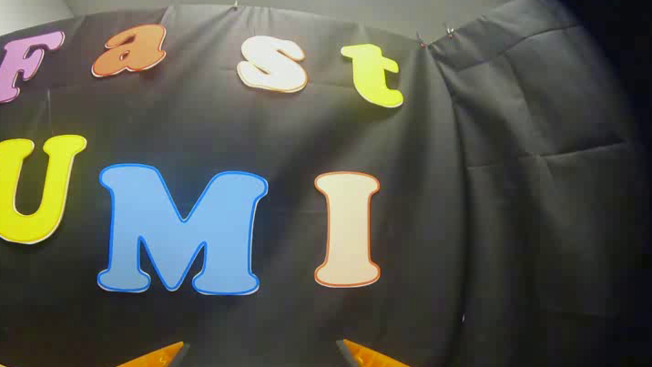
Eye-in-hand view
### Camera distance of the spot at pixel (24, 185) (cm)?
Estimated at 34.8 cm.

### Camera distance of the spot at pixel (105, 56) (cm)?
Estimated at 46.5 cm.

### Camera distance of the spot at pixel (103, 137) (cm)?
Estimated at 44.3 cm.

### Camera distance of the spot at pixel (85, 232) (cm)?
Estimated at 39.9 cm.

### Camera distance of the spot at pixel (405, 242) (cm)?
Estimated at 63.5 cm.

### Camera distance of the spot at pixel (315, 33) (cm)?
Estimated at 67.1 cm.

